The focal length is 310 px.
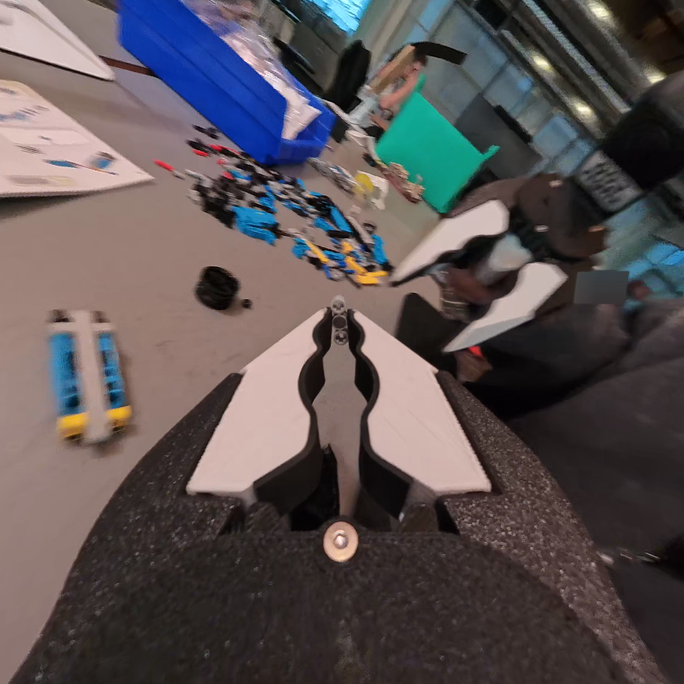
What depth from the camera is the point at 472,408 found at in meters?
0.083

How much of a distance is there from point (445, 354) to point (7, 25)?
0.591 meters

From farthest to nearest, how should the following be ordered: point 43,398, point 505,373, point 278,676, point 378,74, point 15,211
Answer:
1. point 378,74
2. point 505,373
3. point 15,211
4. point 43,398
5. point 278,676

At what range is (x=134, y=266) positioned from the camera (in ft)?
0.761

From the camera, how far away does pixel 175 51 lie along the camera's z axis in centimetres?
43.8

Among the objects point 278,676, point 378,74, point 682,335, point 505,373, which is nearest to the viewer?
point 278,676

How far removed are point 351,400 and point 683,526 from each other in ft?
0.735

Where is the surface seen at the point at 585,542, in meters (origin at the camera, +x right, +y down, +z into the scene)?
(0.044, 0.036, 0.055)

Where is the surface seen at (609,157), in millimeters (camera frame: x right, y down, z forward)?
(168, -115, 191)

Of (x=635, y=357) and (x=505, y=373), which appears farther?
(x=505, y=373)

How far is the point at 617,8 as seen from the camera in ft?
11.736

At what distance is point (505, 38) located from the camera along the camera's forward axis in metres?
4.809

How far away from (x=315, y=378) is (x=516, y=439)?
0.193 feet

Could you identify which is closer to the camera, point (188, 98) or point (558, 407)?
point (558, 407)

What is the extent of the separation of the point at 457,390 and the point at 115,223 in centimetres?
28.5

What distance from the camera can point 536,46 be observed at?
15.230 feet

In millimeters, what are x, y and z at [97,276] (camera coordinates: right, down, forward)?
(-164, -44, 210)

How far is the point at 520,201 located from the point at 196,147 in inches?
15.27

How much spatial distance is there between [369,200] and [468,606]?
2.453ft

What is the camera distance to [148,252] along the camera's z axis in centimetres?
24.8

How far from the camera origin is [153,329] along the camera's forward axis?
0.209 m

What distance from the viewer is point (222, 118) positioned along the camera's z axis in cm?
46.9

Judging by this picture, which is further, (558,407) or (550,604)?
(558,407)
